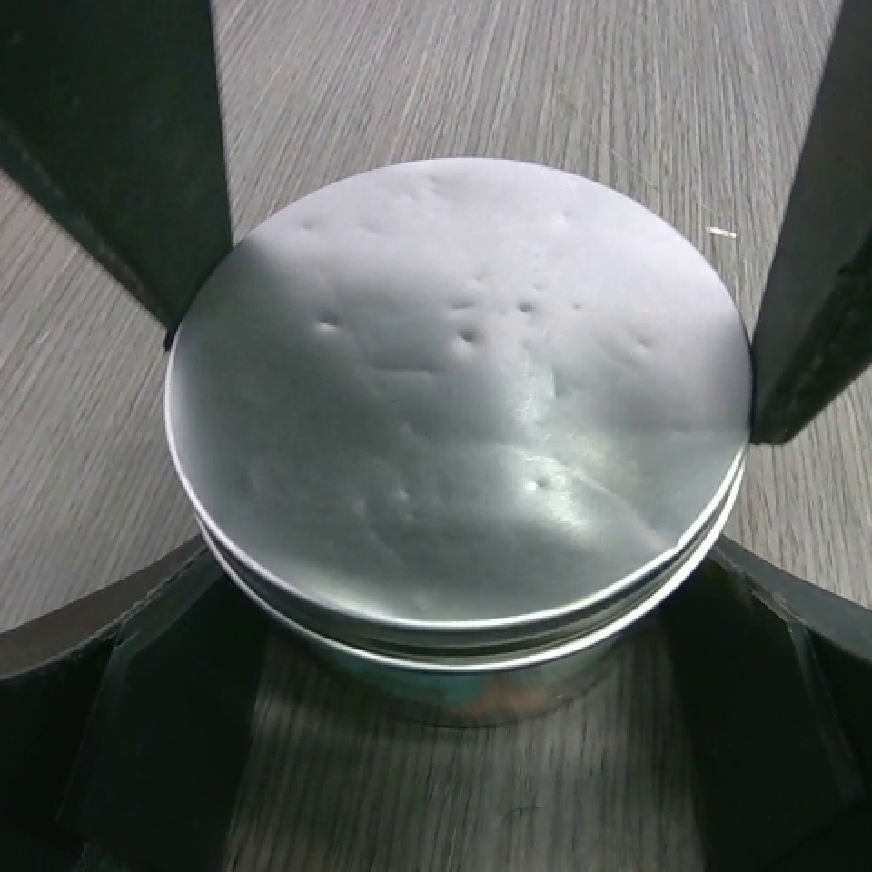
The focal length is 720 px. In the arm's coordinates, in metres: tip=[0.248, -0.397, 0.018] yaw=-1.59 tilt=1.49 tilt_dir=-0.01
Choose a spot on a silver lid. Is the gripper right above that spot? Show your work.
Silver lid: pixel (458, 386)
Going straight down, the gripper lands at: (470, 527)
Error right in the image ≈ 0.003 m
Error up in the image ≈ -0.010 m (as if seen from straight overhead; perspective puts the point's pixel above the landing spot)
Image right, in the arm's axes = (cos(yaw), sin(yaw)) = (cos(-1.59), sin(-1.59)) = (-0.019, -1.000)
Image up, in the arm's axes = (-sin(yaw), cos(yaw)) = (1.000, -0.019)
Move = error right × image right + error up × image up = 0.003 × (-0.019, -1.000) + (-0.010) × (1.000, -0.019) = (-0.010, -0.003) m
Target = tip + move = (0.248, -0.397) + (-0.010, -0.003) = (0.238, -0.400) m
Length of the move = √((-0.010)² + (-0.003)²) = 0.010 m
Lined up (within 0.02 m)? 0.010 < 0.02, so yes
